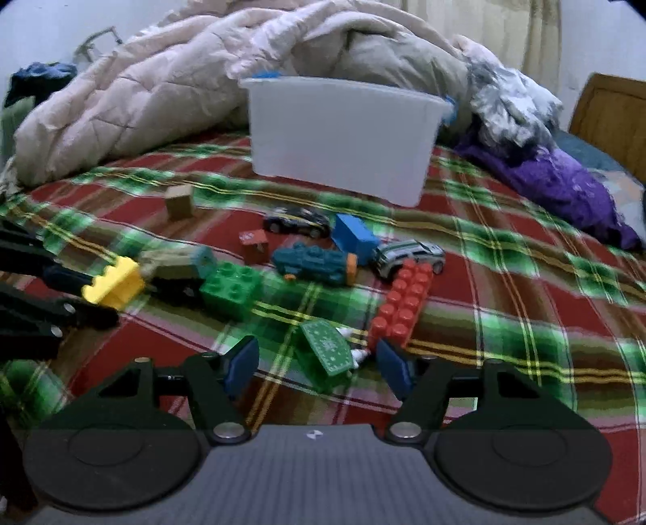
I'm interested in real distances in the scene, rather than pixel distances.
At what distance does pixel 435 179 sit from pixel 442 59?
36.0 centimetres

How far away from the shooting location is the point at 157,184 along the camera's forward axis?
0.376 m

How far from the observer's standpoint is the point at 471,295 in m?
0.211

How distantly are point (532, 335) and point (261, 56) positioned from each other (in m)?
0.672

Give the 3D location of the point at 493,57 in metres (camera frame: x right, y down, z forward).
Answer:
(0.577, -0.709, 0.683)

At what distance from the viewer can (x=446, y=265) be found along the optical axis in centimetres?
24.2

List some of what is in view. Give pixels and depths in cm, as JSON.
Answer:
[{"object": "white container", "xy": [339, 137], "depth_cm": 33.0}, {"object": "green card", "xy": [329, 349], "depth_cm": 13.7}]

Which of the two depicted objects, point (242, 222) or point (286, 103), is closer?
point (242, 222)

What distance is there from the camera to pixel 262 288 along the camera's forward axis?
0.679 ft

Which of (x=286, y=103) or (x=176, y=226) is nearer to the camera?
(x=176, y=226)

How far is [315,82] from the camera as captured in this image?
0.950 ft

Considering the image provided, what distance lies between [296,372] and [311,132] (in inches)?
11.25

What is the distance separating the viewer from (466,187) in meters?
0.429

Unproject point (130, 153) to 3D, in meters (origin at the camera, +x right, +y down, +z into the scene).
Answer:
(-0.409, -0.254, 0.523)

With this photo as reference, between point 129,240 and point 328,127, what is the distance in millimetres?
252

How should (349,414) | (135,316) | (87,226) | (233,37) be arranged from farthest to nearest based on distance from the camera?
1. (233,37)
2. (87,226)
3. (135,316)
4. (349,414)

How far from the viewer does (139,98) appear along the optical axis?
476 mm

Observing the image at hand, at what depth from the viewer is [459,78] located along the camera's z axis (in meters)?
0.536
